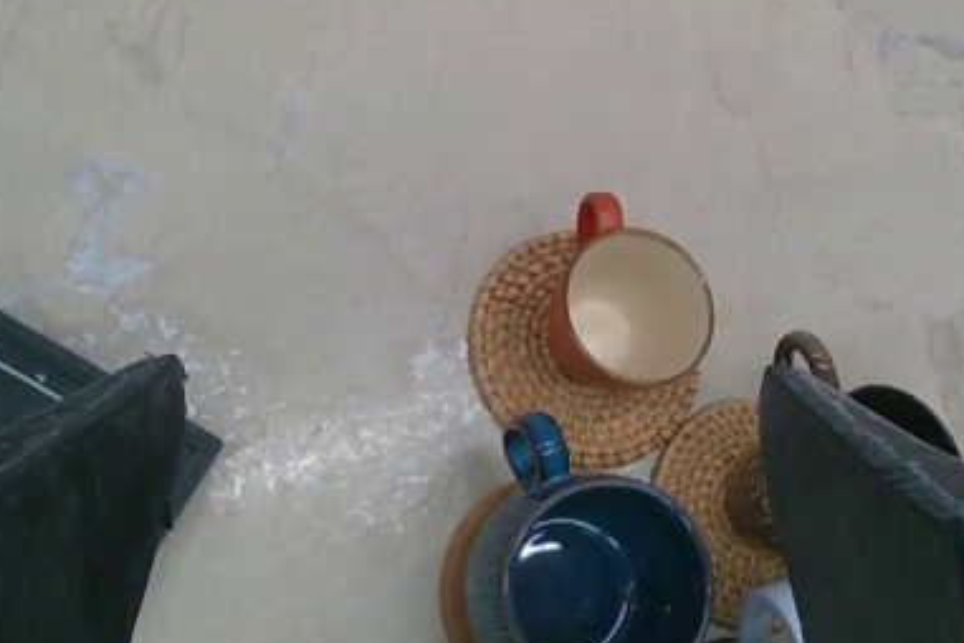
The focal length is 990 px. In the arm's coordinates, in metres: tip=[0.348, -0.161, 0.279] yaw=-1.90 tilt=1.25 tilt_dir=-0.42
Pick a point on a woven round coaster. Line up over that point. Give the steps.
Woven round coaster: at (522, 378)
Where the gripper would land: (314, 538)
Gap right in the picture: about 0.083 m
Gap up in the picture: about 0.067 m
Picture right, in the arm's axes = (cos(yaw), sin(yaw)) = (cos(-1.90), sin(-1.90)) = (-0.323, -0.946)
Picture up, in the arm's axes = (-sin(yaw), cos(yaw)) = (0.946, -0.323)
Move = gap right * picture right + gap up * picture up = 0.083 * (-0.323, -0.946) + 0.067 * (0.946, -0.323) = (0.037, -0.100) m
Target = tip + move = (0.348, -0.161) + (0.037, -0.100) = (0.385, -0.261) m
Length of the move = sqrt(0.037^2 + (-0.100)^2) = 0.107 m
Lined up before the move (within 0.02 m)? 0.107 >= 0.02, so no
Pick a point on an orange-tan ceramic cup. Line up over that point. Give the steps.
Orange-tan ceramic cup: at (628, 307)
Where the gripper would land: (314, 538)
Gap right in the picture: about 0.110 m
Gap up in the picture: about 0.084 m
Picture right, in the arm's axes = (cos(yaw), sin(yaw)) = (cos(-1.90), sin(-1.90)) = (-0.323, -0.946)
Picture up, in the arm's axes = (-sin(yaw), cos(yaw)) = (0.946, -0.323)
Move = gap right * picture right + gap up * picture up = 0.110 * (-0.323, -0.946) + 0.084 * (0.946, -0.323) = (0.044, -0.131) m
Target = tip + move = (0.348, -0.161) + (0.044, -0.131) = (0.392, -0.292) m
Length of the move = sqrt(0.044^2 + (-0.131)^2) = 0.138 m
Lined up before the move (within 0.02 m)? 0.138 >= 0.02, so no
